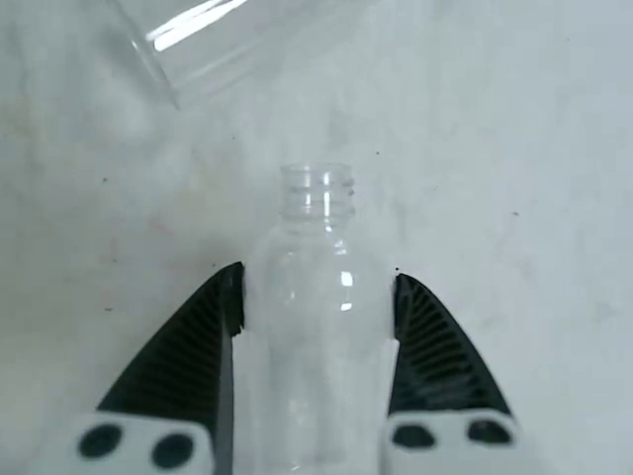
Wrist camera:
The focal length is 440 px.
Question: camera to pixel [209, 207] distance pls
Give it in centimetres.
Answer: Maybe 16.4 cm.

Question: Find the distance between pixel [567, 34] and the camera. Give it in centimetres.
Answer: Pixel [567, 34] sits about 20.3 cm away.

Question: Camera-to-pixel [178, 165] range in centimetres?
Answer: Somewhere near 16.3 cm.

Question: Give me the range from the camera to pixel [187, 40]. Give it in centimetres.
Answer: 16.7 cm or so.

